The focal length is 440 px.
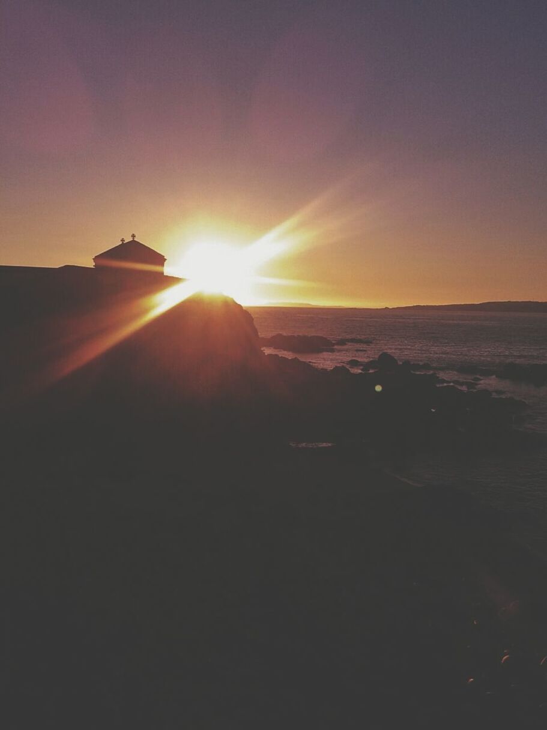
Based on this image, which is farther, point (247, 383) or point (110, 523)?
point (247, 383)

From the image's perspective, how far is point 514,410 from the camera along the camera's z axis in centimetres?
3180

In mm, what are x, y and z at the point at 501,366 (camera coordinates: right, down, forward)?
(29666, 195, 56812)

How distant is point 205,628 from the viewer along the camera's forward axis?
330 inches

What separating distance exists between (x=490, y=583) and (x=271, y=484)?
762 centimetres

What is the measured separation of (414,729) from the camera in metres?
6.70

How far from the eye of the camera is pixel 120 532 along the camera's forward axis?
11.5m

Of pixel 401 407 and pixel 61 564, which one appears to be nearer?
pixel 61 564

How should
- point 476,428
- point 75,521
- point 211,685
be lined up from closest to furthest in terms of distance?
1. point 211,685
2. point 75,521
3. point 476,428

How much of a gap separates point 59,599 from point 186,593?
2.53 meters

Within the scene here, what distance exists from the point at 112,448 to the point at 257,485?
6.41 m

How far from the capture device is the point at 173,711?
675 centimetres

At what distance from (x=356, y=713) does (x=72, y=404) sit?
54.6ft

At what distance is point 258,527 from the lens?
12.3m

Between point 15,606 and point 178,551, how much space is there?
3.50m

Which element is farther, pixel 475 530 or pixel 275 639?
pixel 475 530

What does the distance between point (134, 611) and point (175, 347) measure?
646 inches

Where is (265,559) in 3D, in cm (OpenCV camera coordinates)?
(-21, 479, 1077)

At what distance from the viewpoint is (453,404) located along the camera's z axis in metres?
30.8

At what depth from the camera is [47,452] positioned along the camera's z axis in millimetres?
16719

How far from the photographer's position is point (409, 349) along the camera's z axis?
79625mm

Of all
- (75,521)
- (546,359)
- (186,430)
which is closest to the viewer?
(75,521)

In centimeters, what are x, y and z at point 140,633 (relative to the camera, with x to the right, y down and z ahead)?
(-247, 499, 813)
